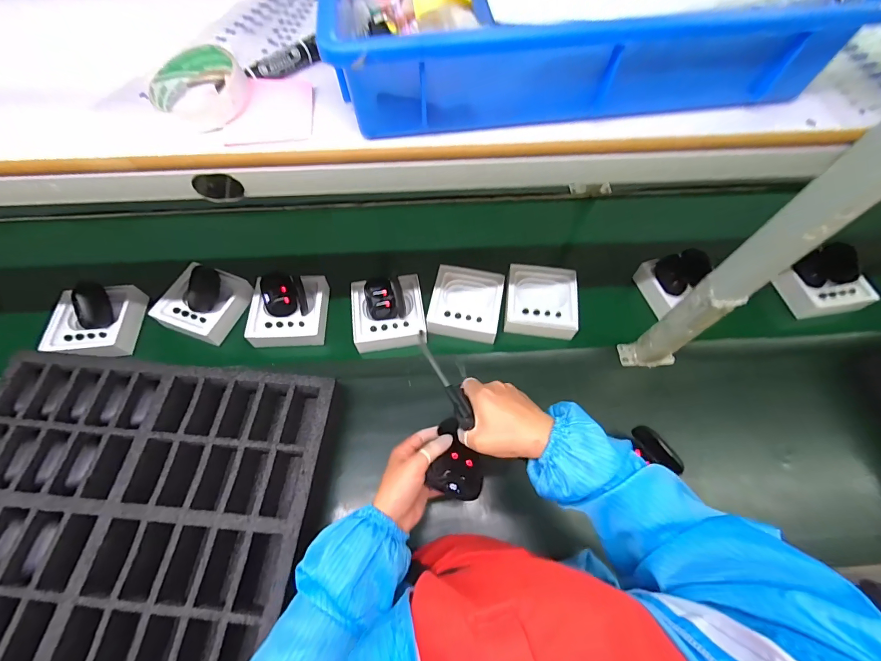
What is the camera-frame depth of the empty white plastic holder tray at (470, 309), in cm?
74.3
